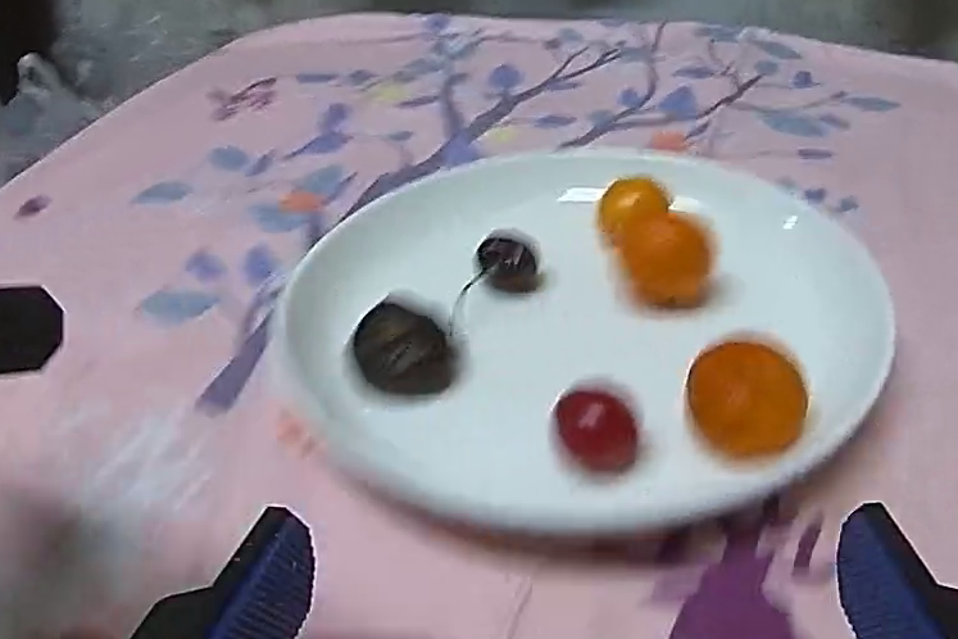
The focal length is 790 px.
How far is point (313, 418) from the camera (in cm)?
26.3
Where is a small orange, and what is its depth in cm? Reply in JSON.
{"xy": [748, 397], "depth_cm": 26.1}
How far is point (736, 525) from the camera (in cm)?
25.9
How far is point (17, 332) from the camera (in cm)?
13.4
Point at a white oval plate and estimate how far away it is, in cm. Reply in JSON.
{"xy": [477, 454], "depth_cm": 28.6}
